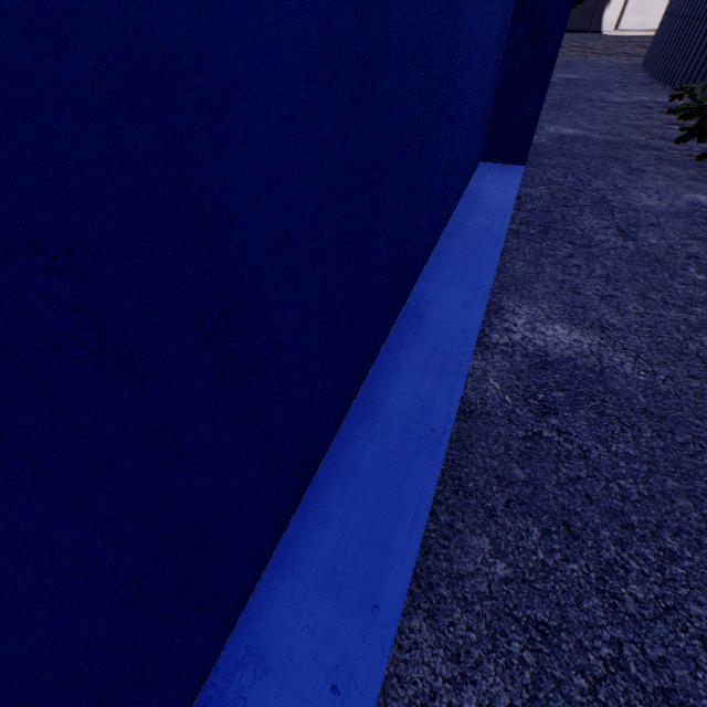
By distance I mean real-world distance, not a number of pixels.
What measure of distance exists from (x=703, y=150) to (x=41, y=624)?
272 inches

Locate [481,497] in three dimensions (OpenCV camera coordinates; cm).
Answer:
(55, 62, 151)

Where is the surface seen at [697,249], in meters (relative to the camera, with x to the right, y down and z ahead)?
(2.77, -0.84, 2.85)

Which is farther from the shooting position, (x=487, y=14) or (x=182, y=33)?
(x=487, y=14)

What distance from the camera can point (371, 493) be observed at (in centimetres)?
150

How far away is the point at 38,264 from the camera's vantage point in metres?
0.40

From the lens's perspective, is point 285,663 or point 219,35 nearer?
point 219,35

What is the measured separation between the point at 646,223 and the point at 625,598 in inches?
128

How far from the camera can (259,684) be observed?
3.58 feet

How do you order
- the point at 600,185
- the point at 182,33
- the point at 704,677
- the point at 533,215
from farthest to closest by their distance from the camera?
the point at 600,185
the point at 533,215
the point at 704,677
the point at 182,33

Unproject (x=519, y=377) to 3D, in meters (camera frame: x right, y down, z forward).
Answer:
(0.93, 0.13, 1.97)

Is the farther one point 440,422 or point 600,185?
point 600,185

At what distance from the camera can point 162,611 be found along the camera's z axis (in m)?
0.79

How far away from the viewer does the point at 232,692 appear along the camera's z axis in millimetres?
1080

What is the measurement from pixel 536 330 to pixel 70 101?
2.36 meters

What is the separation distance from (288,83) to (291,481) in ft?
3.85

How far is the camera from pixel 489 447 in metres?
1.68

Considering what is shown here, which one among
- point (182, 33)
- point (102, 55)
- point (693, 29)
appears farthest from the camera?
point (693, 29)

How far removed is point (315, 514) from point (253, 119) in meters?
1.34

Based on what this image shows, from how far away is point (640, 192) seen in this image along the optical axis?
3625 millimetres

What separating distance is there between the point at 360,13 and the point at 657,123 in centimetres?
692

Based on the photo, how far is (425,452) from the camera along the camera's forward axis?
63.7 inches

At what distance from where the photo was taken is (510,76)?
3.63 meters
